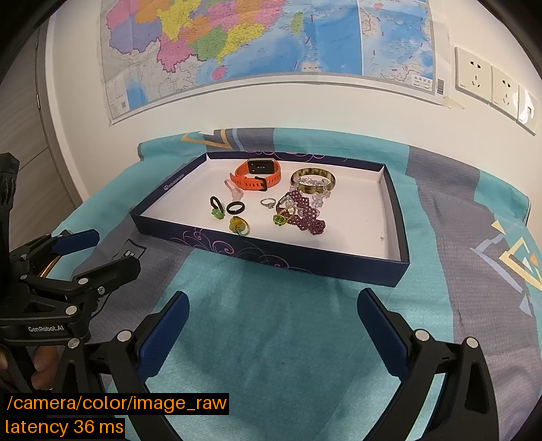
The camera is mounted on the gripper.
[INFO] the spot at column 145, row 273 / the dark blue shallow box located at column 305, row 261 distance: 16.0 centimetres
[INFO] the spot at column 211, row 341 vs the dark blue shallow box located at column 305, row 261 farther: the dark blue shallow box located at column 305, row 261
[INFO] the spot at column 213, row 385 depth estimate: 10.8 centimetres
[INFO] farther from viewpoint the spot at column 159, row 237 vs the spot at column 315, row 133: the spot at column 315, row 133
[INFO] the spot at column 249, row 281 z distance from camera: 17.1 centimetres
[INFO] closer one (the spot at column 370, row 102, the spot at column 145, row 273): the spot at column 145, row 273
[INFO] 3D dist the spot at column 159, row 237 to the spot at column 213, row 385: 17.6 centimetres
